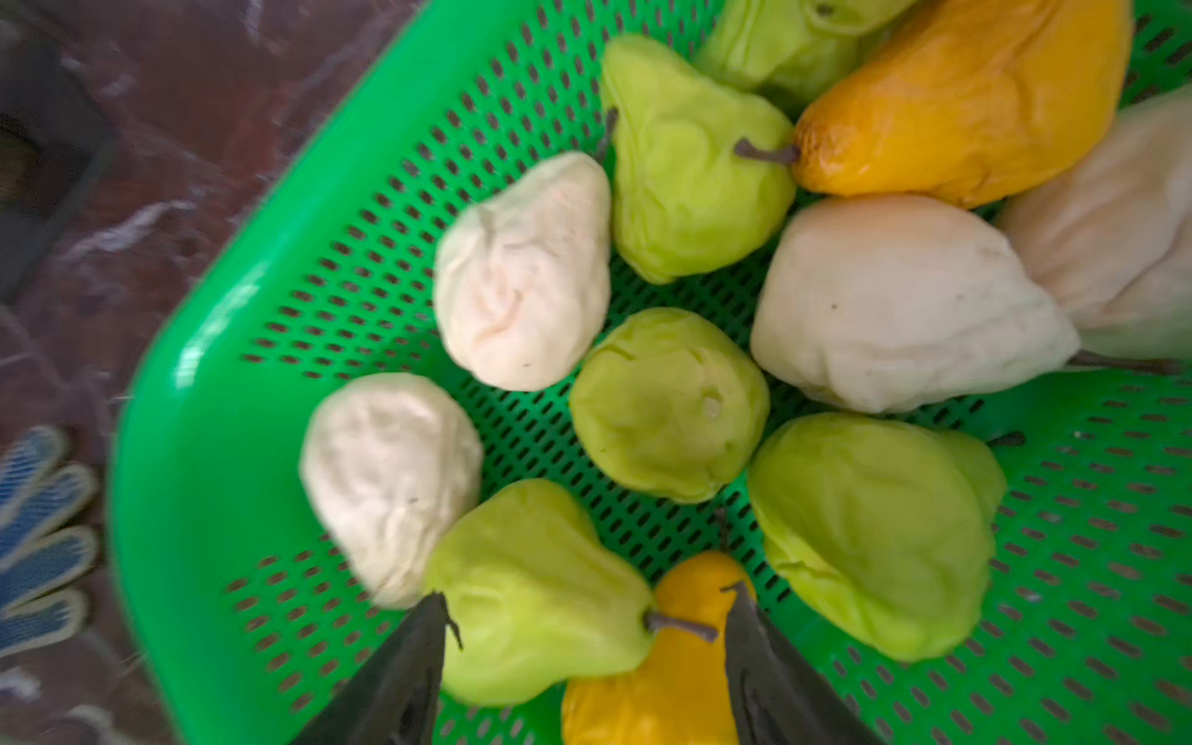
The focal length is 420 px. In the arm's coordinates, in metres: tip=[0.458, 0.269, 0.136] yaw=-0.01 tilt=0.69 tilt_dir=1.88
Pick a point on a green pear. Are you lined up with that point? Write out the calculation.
Green pear: at (535, 606)
Spot straight below the gripper: (615, 570)
Error right in the image ≈ -0.023 m
Error up in the image ≈ -0.009 m
Image right, in the arm's axes = (cos(yaw), sin(yaw)) = (cos(-0.01), sin(-0.01)) = (1.000, -0.010)
Image up, in the arm's axes = (-sin(yaw), cos(yaw)) = (0.010, 1.000)
Move = error right · image right + error up · image up = -0.023 · (1.000, -0.010) + (-0.009) · (0.010, 1.000) = (-0.023, -0.009) m
Target = tip + move = (0.458, 0.269) + (-0.023, -0.009) = (0.435, 0.260) m
Distance to move = √((-0.023)² + (-0.009)²) = 0.025 m
Lined up (within 0.02 m)? 0.025 ≥ 0.02, so no
